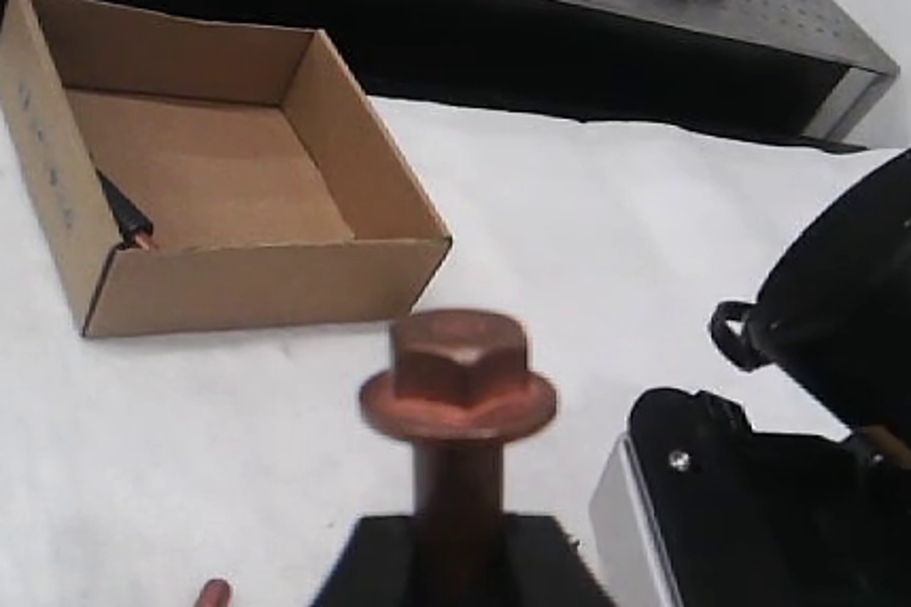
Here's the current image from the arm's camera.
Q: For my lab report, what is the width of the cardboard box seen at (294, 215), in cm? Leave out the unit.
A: 15.6
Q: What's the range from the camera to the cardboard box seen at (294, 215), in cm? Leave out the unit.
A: 49.0
